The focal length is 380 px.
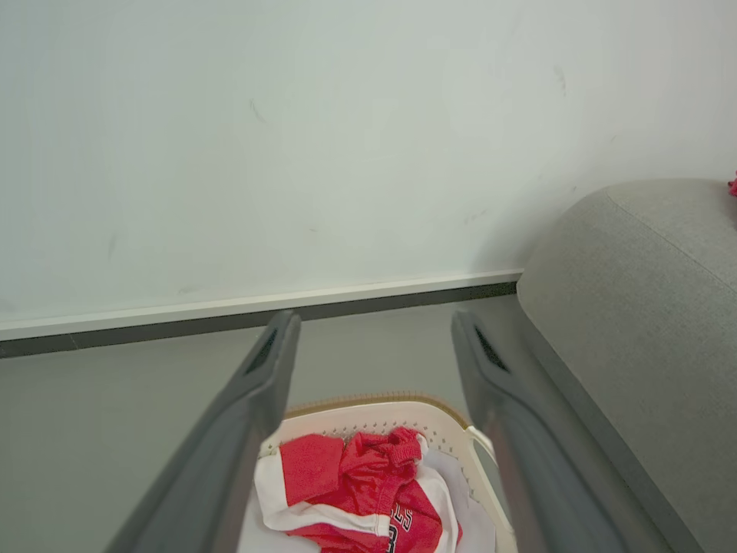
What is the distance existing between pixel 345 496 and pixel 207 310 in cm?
37.1

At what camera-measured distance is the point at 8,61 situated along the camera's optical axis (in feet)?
1.17

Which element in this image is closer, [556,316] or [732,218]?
[732,218]

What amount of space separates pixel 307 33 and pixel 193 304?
427mm

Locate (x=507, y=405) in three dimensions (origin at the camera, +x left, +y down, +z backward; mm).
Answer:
(-28, 26, -74)

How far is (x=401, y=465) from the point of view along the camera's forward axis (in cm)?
42.9

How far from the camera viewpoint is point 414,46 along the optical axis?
18.22 inches

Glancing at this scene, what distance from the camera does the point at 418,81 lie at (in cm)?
49.0

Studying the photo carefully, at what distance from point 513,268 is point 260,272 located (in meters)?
0.52

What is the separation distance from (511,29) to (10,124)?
1.949ft

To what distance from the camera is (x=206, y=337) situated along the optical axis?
25.28 inches

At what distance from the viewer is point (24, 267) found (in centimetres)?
48.8

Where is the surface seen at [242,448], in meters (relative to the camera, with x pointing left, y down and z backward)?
(0.024, 0.032, -0.068)

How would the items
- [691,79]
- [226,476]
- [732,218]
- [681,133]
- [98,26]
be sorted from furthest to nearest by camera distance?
[681,133]
[691,79]
[732,218]
[98,26]
[226,476]

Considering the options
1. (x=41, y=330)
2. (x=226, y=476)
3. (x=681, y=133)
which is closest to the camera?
(x=226, y=476)

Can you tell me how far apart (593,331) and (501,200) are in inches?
10.62

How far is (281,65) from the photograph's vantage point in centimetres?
43.4

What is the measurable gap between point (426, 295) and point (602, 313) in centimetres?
33.1

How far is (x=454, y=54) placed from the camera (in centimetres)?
48.2

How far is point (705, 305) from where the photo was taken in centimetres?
39.2

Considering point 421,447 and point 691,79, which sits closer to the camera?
point 421,447

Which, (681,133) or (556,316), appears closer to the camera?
(556,316)

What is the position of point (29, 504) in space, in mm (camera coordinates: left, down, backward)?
(407, 274, -414)
